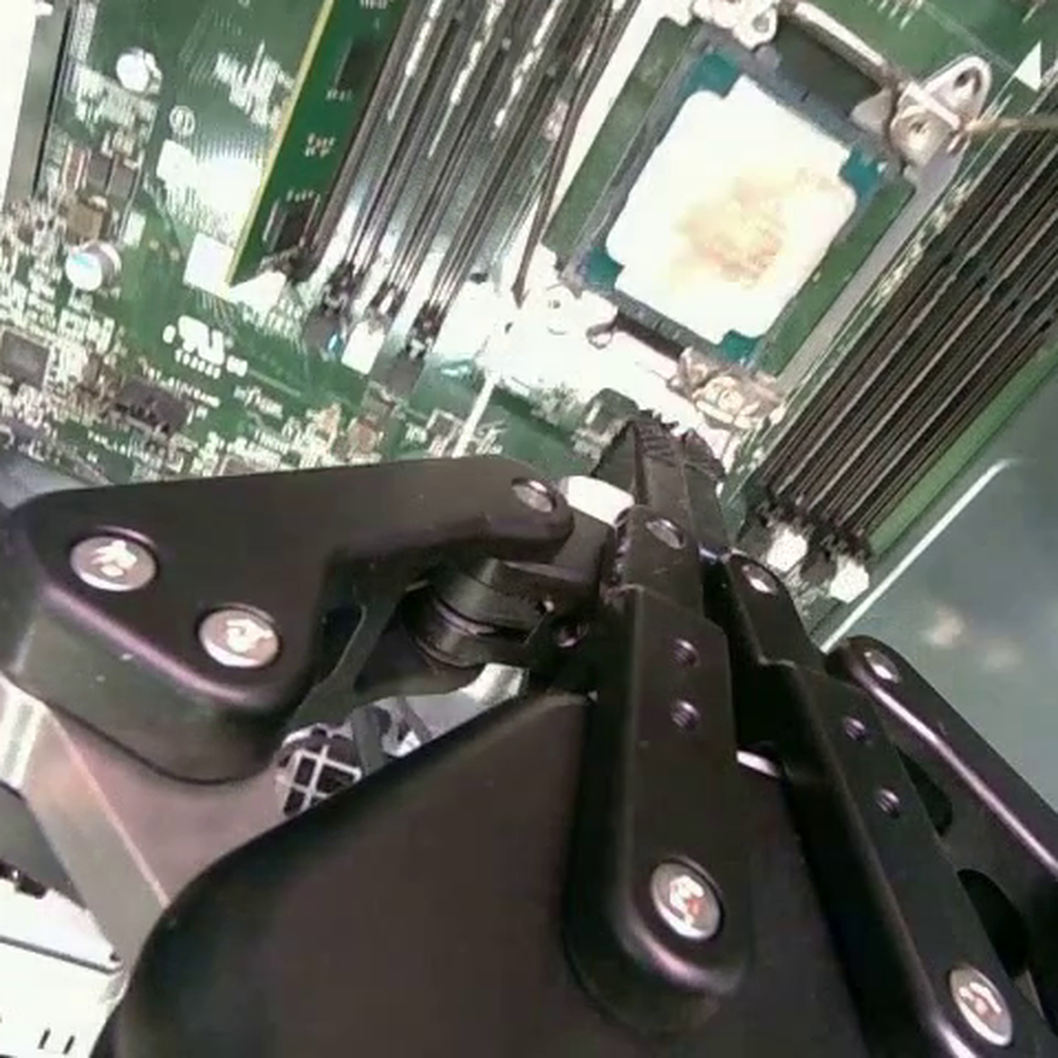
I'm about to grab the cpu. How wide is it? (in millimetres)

43mm

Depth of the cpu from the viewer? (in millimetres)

184mm

